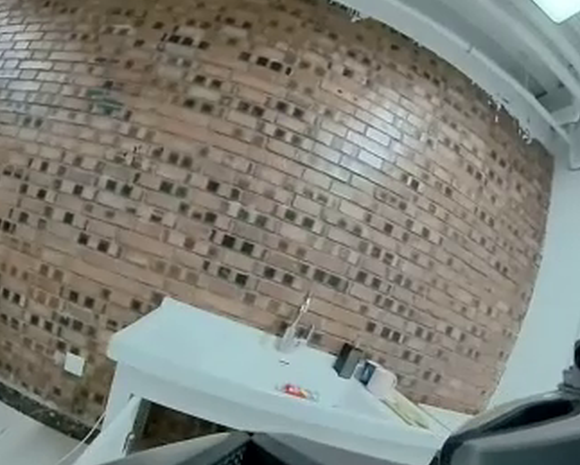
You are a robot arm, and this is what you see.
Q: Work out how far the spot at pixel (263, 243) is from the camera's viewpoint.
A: Approximately 42.4 inches
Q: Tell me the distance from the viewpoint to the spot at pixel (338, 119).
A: Approximately 47.5 inches
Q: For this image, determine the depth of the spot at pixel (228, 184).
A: Approximately 42.4 inches
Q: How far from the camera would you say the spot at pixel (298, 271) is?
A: Approximately 43.1 inches
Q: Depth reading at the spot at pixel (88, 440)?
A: Approximately 31.2 inches
